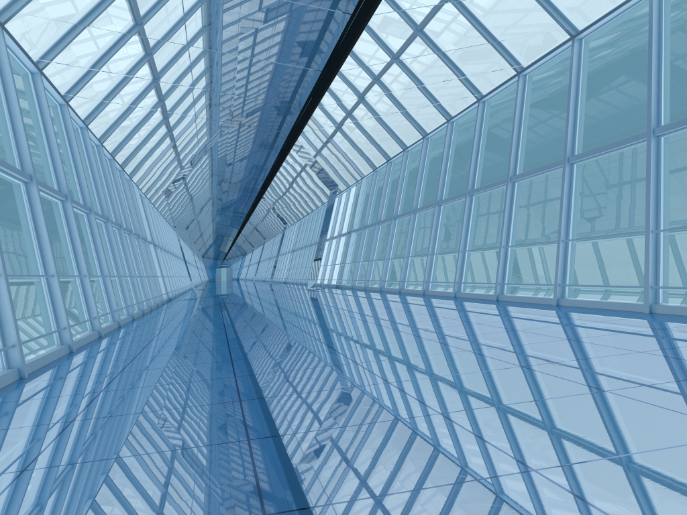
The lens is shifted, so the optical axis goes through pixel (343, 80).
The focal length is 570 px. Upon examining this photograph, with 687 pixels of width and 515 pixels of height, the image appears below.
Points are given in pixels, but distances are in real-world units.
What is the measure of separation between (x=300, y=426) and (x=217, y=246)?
60.1 m

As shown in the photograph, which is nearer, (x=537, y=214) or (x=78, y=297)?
(x=78, y=297)

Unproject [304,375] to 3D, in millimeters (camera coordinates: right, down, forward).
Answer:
(-301, 2299, 4430)

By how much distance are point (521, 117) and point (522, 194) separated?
27.1 metres

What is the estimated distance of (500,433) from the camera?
8.58 ft

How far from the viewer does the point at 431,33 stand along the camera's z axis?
793cm

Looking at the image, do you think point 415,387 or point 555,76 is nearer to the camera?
point 415,387

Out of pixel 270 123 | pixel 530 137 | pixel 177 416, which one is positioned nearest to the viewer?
pixel 177 416

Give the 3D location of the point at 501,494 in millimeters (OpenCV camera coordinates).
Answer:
(541, 1418, 1945)

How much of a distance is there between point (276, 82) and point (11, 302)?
4719 mm

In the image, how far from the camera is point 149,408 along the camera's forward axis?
3.66 metres

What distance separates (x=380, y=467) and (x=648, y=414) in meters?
1.40

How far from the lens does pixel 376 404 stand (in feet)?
11.0

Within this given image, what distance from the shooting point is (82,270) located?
927 centimetres

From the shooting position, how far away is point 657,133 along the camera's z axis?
760 cm

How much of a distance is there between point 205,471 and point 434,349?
3.32 meters

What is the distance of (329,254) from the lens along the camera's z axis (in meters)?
24.3

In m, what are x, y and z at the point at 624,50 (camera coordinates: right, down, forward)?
(23.63, -2.52, 47.80)

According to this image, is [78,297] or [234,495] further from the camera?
[78,297]

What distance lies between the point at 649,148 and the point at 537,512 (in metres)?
6.77

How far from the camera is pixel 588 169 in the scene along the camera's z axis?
135 ft

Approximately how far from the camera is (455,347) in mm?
5253

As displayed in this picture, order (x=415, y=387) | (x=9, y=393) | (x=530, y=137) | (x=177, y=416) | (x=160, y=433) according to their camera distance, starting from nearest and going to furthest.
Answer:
1. (x=160, y=433)
2. (x=177, y=416)
3. (x=415, y=387)
4. (x=9, y=393)
5. (x=530, y=137)
